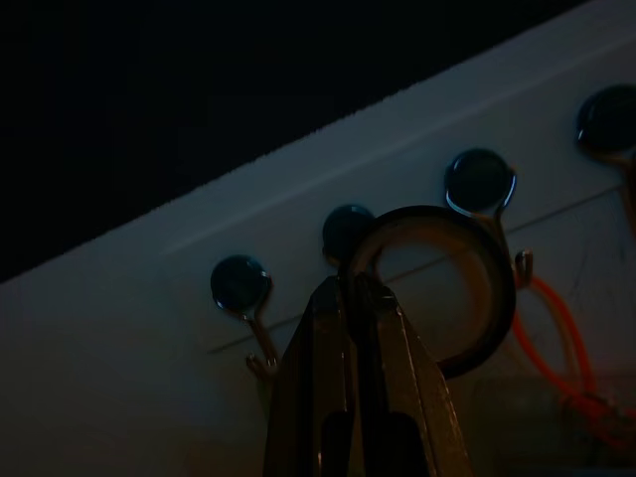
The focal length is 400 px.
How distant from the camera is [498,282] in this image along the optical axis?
0.11 metres

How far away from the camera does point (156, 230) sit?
5.54 inches

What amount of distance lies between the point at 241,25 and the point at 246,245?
77mm

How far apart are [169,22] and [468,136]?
0.11m

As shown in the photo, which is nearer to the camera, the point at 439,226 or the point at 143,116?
the point at 439,226

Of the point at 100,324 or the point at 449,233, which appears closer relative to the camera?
the point at 449,233

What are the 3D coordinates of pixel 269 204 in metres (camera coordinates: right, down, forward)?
(-0.017, -0.012, 0.136)

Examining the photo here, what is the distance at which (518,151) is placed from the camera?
124mm

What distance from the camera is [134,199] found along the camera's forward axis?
146 mm

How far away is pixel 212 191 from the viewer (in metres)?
0.14

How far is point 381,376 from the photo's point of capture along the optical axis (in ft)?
0.23

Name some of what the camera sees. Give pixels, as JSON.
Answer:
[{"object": "black key ring", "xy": [437, 289]}]

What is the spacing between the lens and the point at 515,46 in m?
0.12

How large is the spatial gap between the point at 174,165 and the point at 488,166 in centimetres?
10.6

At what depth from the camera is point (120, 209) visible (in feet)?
0.48

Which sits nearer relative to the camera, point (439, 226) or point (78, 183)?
point (439, 226)

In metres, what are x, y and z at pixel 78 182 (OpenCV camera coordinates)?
(-0.091, -0.022, 0.149)

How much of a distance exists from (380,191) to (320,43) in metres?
0.06
